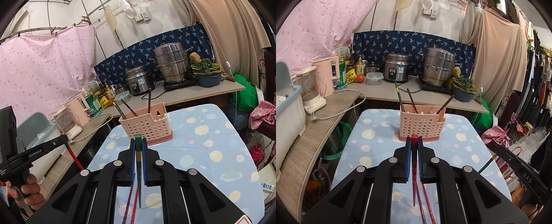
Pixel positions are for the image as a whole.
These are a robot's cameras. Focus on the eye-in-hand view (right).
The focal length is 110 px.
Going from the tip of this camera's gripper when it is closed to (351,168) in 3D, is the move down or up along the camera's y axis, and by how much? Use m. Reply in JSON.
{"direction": "down", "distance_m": 0.163}

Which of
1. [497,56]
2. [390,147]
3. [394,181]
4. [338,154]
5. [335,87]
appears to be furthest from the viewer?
[497,56]

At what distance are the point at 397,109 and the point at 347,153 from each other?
46.7 centimetres

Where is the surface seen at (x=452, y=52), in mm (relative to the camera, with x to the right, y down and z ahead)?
(446, -693, 1038)

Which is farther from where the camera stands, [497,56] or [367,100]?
[497,56]

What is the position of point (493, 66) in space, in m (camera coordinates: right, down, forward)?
(0.965, -0.545, 0.940)

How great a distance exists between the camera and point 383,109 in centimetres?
62.5

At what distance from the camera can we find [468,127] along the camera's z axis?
59.7 cm

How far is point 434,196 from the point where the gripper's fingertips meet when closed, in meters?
0.271

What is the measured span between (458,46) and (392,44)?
0.759 metres

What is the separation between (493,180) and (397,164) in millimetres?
479

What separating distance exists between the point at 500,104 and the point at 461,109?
2.965 feet

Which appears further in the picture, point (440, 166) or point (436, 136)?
point (436, 136)

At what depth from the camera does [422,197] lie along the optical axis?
0.813 feet

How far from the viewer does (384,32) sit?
0.870 meters

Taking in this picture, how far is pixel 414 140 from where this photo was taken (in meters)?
0.109

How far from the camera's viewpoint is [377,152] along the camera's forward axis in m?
0.372

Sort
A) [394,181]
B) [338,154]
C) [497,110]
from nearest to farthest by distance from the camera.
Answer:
[394,181] < [338,154] < [497,110]

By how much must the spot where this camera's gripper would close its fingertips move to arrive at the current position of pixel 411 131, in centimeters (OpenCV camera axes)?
(-1.3, 4.6, 29.1)

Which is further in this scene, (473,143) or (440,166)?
(473,143)

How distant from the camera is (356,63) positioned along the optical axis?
0.886 metres

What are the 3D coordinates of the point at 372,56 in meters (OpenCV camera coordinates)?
(-0.494, -0.639, 1.042)

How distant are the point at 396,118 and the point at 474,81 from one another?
105.2cm

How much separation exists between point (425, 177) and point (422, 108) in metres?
0.381

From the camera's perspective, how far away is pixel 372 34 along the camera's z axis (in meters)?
0.868

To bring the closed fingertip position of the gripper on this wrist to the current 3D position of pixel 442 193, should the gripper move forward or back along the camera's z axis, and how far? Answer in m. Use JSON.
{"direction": "back", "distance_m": 0.088}

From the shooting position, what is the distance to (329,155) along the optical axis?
43.5 centimetres
